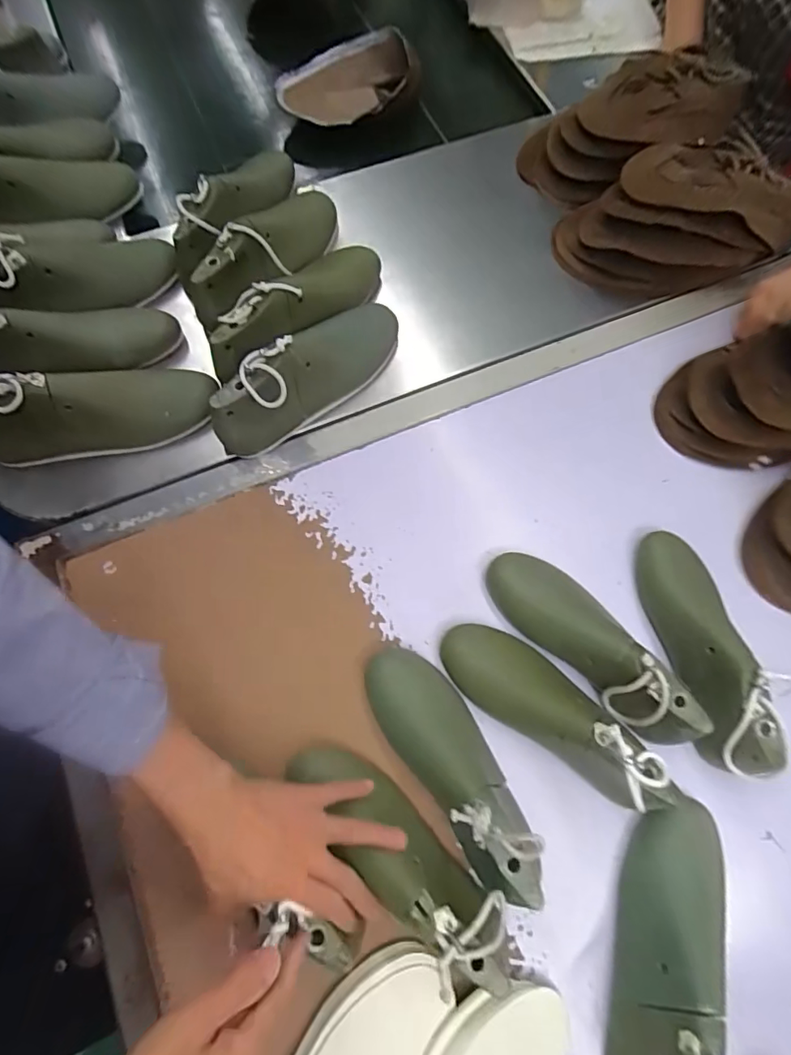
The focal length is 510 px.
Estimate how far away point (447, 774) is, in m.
0.420
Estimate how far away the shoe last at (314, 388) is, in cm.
59.5
